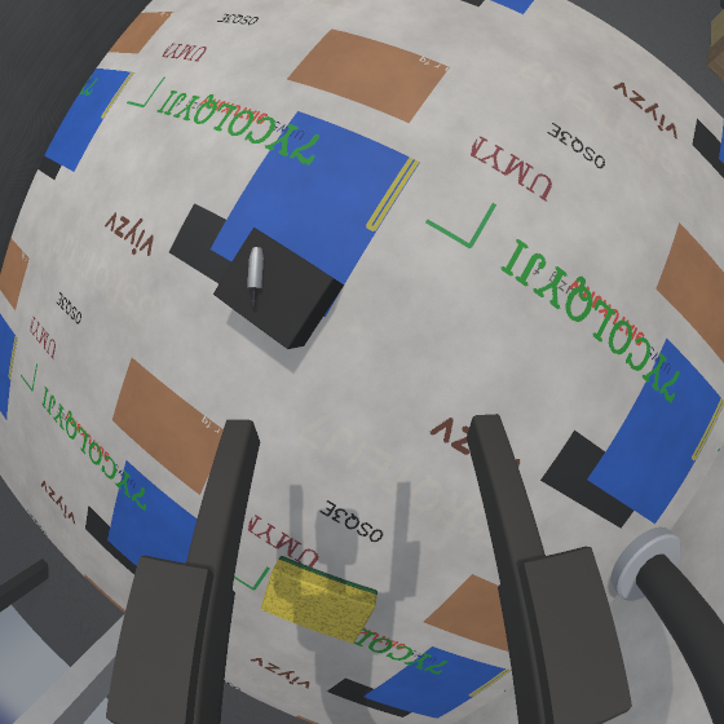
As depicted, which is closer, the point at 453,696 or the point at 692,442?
the point at 692,442

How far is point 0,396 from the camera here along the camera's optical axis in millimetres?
361

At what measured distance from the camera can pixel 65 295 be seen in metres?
0.319

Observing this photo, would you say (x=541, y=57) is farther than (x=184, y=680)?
Yes

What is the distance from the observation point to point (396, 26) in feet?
0.801

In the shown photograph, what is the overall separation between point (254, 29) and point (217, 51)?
4.8 centimetres

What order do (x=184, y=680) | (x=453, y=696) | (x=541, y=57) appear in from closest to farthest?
(x=184, y=680) < (x=541, y=57) < (x=453, y=696)

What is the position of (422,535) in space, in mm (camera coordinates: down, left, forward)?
(156, -54, 290)

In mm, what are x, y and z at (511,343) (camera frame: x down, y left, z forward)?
(-15, -118, 265)

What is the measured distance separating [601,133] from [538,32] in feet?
0.446

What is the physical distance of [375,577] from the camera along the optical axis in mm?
300

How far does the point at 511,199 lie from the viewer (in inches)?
9.97

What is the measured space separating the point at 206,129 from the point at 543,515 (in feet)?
1.606

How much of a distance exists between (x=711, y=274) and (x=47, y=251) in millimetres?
771

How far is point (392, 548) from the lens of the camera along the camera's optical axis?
0.295 meters

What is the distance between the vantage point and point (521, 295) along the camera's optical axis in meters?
0.260

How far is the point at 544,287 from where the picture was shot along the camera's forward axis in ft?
0.843
